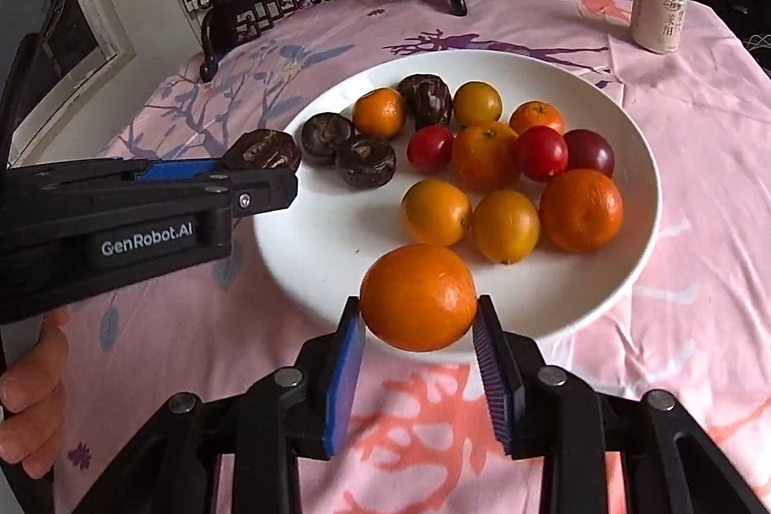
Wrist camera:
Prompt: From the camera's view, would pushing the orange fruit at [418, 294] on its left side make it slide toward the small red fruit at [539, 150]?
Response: Yes

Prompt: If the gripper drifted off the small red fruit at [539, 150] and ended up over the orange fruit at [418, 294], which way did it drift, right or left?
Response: Left

